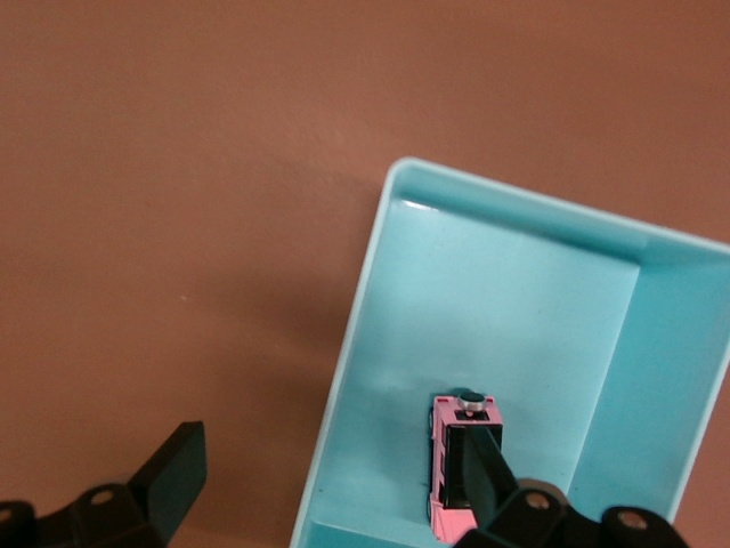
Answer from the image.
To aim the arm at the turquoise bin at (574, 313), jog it 18.9 cm right and 0.3 cm up.
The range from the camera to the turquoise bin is 37.5 cm.
